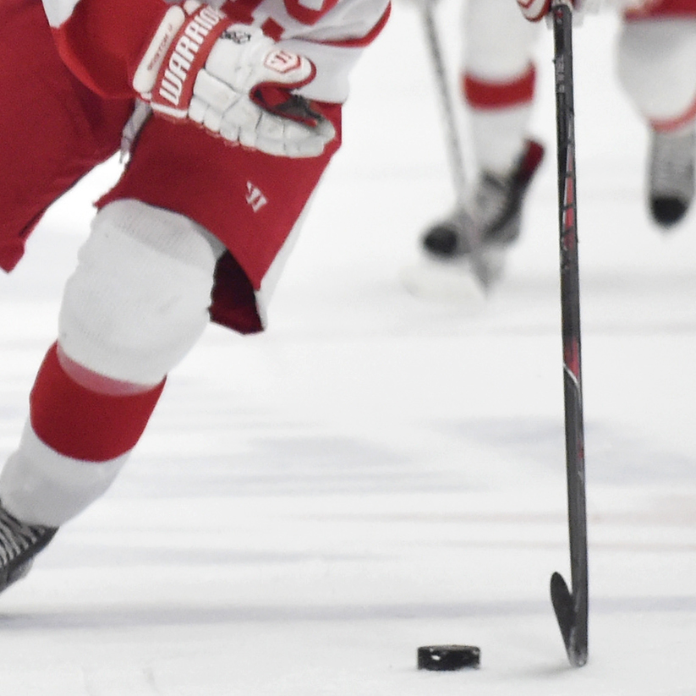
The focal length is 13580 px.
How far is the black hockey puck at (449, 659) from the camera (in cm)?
1710.5
